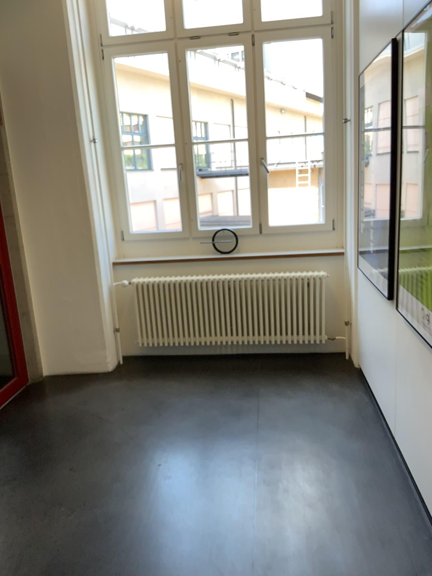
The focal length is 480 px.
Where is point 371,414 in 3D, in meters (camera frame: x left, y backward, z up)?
(-1.00, -3.09, -0.85)

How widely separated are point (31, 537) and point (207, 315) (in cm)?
221

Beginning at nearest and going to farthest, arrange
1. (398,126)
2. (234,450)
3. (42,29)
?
(398,126)
(234,450)
(42,29)

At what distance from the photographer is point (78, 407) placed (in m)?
3.41

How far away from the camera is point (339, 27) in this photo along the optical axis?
3.54m

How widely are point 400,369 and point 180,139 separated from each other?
8.47ft

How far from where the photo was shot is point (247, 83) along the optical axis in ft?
12.9

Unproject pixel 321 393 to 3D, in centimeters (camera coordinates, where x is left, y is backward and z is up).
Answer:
(-75, -340, -79)

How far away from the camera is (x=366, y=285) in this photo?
3201 mm

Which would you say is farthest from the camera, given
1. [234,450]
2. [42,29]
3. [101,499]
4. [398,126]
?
[42,29]

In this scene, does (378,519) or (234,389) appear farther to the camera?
(234,389)

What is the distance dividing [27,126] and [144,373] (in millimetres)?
2126

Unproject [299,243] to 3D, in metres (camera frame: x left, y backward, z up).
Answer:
(-0.72, -4.12, 0.33)

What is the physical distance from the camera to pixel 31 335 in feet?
12.7

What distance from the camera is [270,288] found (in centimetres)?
397

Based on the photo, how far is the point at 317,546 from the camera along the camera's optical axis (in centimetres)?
203

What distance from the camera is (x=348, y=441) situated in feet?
9.15

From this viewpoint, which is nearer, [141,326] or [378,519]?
[378,519]

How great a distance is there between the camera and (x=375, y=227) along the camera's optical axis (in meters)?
2.84

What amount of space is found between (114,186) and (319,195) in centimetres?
176

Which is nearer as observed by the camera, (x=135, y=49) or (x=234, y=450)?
(x=234, y=450)

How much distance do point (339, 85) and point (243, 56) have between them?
0.81 meters

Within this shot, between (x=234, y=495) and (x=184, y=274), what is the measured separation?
2119 millimetres
